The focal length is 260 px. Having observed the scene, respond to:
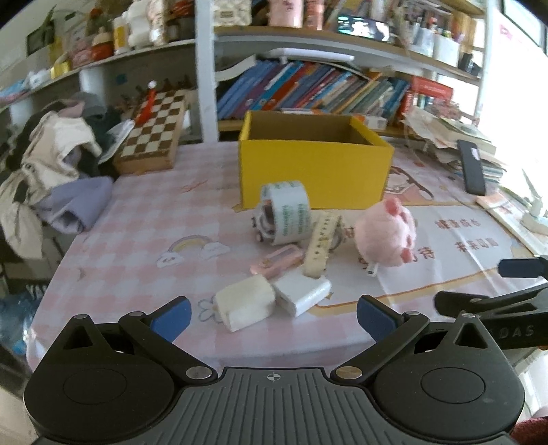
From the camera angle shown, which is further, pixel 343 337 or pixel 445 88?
pixel 445 88

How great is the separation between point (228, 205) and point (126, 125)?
0.390 meters

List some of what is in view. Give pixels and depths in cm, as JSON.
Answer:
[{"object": "cream ruler strip", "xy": [321, 248], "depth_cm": 26.6}, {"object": "chessboard box", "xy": [150, 137], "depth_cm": 52.3}, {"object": "pink flat case", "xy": [278, 261], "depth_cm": 30.8}, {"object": "open yellow box", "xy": [314, 164], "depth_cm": 36.8}, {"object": "pink plush pig", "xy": [385, 233], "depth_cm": 28.3}]

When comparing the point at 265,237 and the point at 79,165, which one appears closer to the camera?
the point at 265,237

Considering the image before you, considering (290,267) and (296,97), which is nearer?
(290,267)

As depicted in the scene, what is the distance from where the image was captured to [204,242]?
35.4 centimetres

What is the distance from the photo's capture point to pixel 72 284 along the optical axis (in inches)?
10.80

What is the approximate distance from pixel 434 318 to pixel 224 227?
318mm

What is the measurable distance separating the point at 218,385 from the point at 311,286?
0.710ft

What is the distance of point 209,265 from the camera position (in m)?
0.318

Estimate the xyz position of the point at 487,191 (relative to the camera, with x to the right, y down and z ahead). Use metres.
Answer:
(0.607, -0.127, 0.534)

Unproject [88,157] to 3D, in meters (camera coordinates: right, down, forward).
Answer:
(-0.406, -0.171, 0.428)

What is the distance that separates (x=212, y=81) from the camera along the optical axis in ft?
1.848

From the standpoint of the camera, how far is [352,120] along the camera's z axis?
1.679ft

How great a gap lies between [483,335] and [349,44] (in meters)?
0.854

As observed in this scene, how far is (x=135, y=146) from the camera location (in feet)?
1.675

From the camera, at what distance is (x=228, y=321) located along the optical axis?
0.758 ft

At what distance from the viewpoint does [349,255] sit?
13.39 inches
